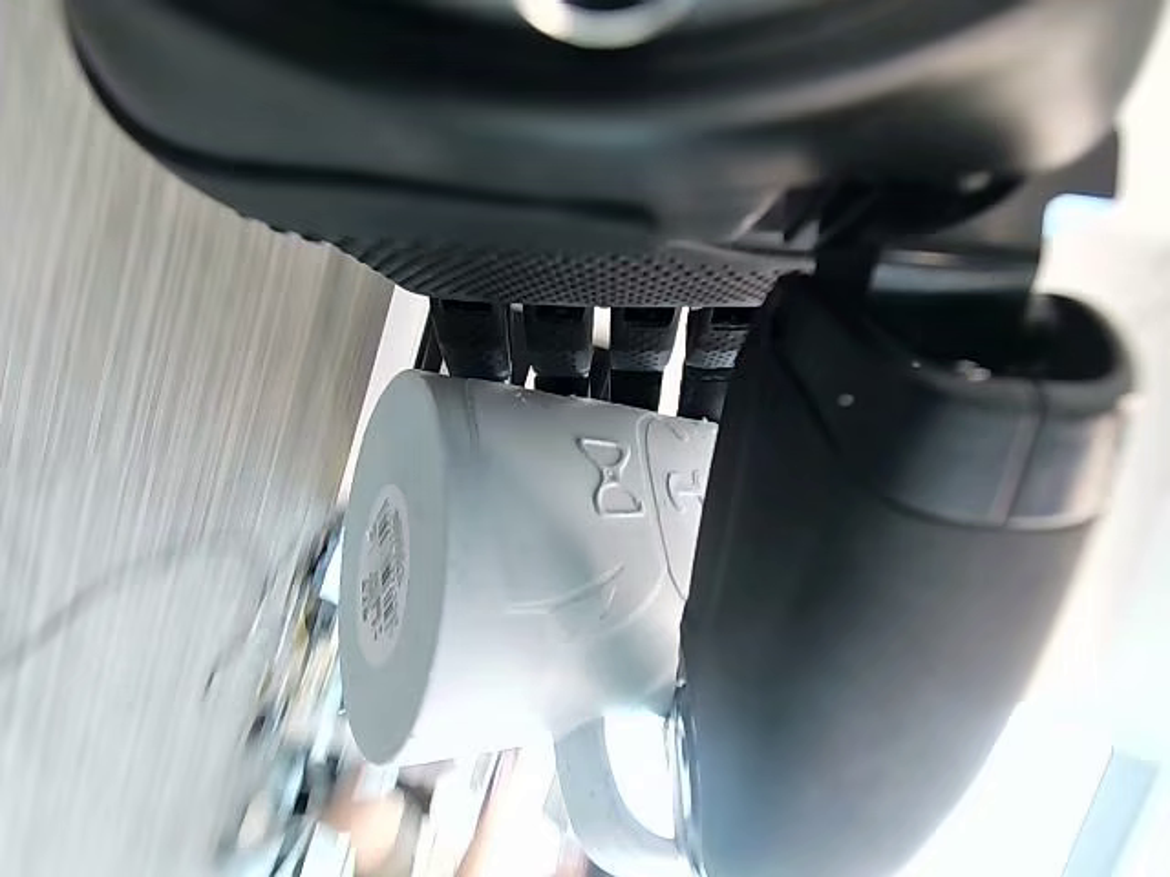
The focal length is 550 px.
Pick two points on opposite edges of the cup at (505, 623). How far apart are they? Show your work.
True size ≈ 6.5 cm
Opposite edges: (484, 750), (544, 395)
Size in pixels = √((544 - 484)² + (750 - 395)²) = 360 px
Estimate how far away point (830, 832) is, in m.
0.07
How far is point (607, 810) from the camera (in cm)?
9.4
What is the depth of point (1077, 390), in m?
0.04
